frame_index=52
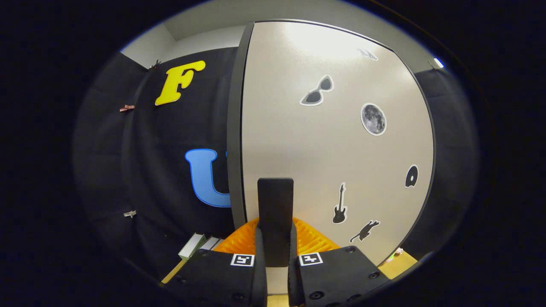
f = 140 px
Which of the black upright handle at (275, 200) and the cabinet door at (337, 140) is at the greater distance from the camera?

The cabinet door.

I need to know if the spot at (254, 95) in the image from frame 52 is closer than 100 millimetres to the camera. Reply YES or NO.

NO.

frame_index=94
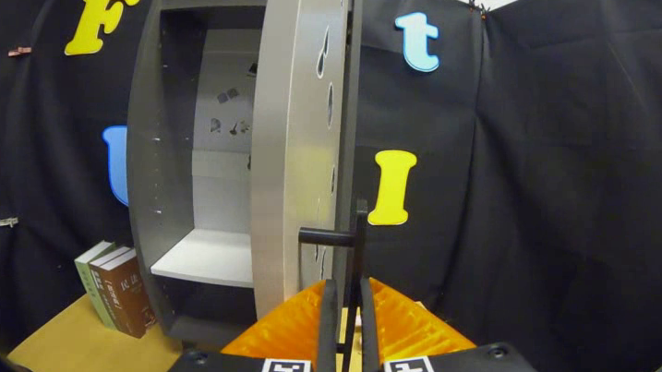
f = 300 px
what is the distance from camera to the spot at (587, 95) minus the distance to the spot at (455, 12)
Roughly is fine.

About -358 millimetres.

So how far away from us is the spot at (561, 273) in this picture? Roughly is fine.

About 702 millimetres.

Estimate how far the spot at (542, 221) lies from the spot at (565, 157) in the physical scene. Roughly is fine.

About 247 millimetres.

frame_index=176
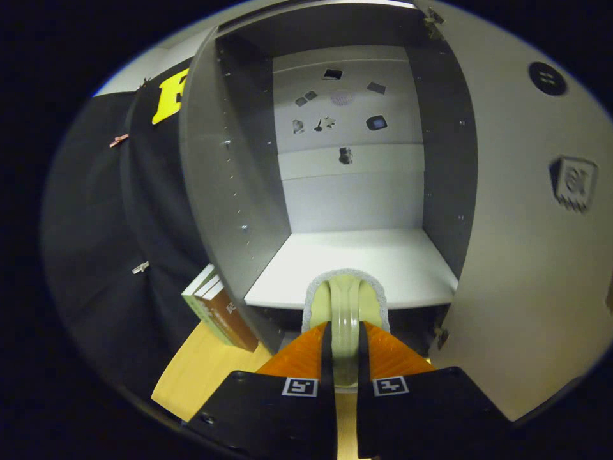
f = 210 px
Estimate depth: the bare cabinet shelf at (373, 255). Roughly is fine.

About 393 millimetres.

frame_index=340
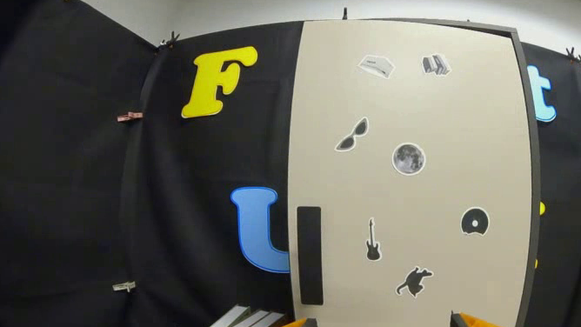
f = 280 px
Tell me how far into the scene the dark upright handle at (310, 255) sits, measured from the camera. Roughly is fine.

About 318 millimetres.

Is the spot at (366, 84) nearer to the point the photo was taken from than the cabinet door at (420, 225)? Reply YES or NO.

NO.

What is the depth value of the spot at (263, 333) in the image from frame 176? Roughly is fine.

About 371 millimetres.

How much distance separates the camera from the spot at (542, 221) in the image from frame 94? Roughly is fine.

About 791 millimetres.

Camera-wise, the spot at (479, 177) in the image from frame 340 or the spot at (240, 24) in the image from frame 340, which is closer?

The spot at (479, 177) in the image from frame 340.

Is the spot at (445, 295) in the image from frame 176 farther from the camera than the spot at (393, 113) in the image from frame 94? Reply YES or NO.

NO.

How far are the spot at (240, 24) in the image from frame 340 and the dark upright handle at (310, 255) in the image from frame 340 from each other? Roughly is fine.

About 1119 millimetres.

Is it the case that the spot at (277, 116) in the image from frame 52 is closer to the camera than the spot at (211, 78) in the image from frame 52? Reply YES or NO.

YES.

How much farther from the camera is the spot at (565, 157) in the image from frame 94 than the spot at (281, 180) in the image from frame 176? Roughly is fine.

181 millimetres.

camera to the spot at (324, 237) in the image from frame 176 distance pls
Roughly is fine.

About 521 millimetres.

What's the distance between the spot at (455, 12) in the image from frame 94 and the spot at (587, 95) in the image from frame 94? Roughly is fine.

About 675 millimetres.

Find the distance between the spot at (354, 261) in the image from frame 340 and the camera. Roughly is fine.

About 305 millimetres.

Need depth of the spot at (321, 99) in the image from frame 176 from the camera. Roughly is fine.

About 410 millimetres.

